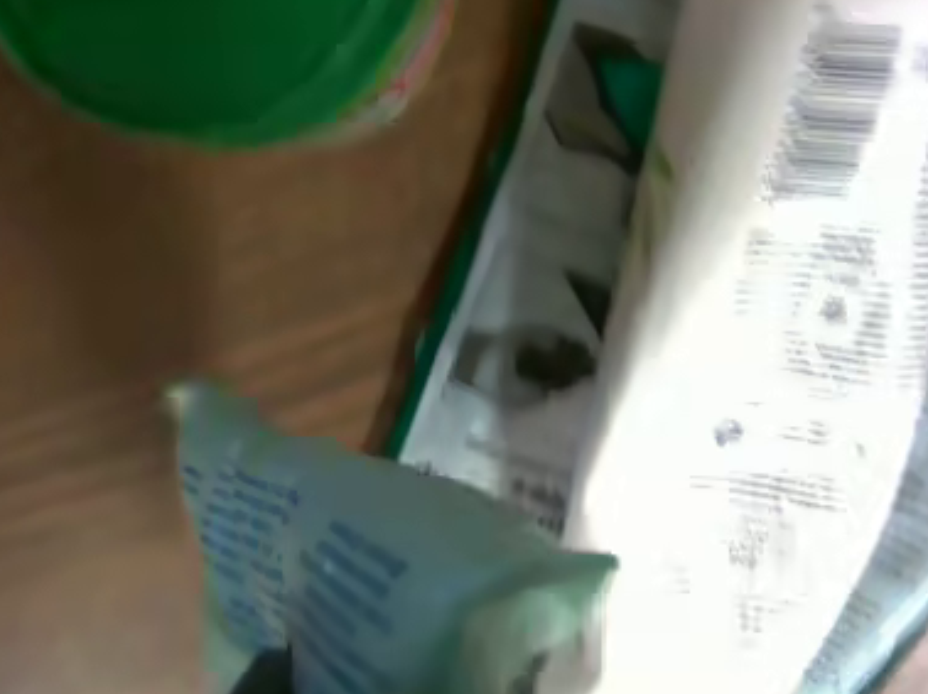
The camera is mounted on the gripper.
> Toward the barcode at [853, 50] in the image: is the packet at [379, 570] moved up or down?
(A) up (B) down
(A)
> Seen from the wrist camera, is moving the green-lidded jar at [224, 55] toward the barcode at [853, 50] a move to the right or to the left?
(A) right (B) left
(A)
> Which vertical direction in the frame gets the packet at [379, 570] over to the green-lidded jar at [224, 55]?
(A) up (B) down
(A)
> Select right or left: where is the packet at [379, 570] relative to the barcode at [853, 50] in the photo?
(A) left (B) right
(A)
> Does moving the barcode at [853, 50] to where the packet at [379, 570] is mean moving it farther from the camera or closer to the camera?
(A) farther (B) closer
(B)
